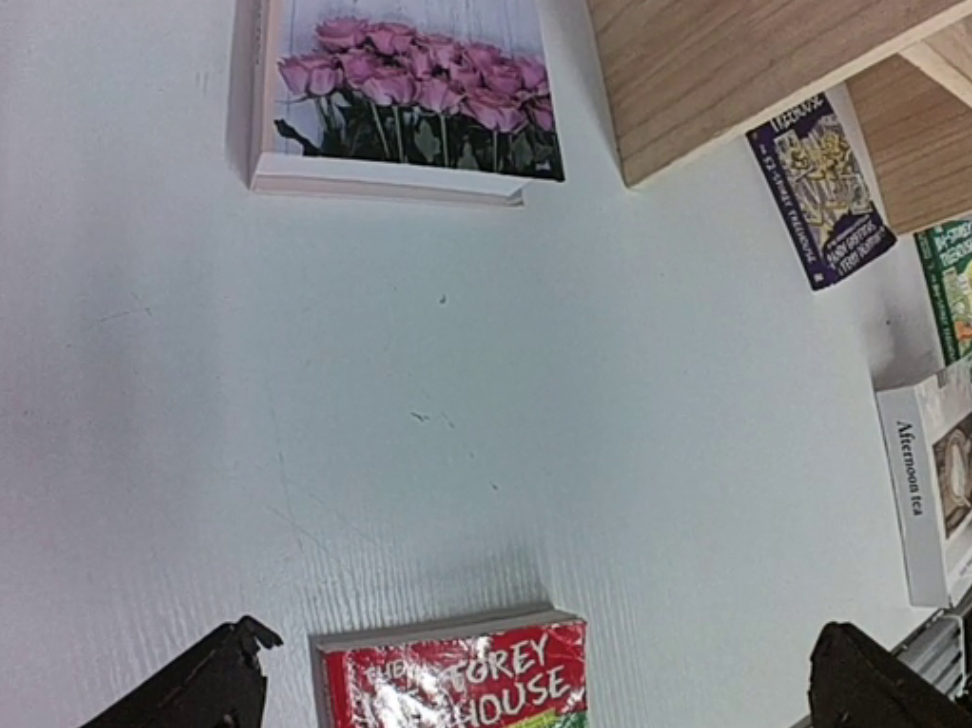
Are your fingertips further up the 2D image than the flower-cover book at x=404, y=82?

no

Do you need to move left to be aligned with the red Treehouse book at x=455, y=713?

yes

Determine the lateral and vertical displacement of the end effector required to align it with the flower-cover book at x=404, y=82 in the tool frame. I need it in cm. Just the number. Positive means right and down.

-6.8, -7.3

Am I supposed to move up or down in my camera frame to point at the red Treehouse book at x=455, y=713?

down

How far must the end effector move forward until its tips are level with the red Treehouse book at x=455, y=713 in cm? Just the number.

10.5

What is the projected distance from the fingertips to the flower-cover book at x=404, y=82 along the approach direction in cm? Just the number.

25.9

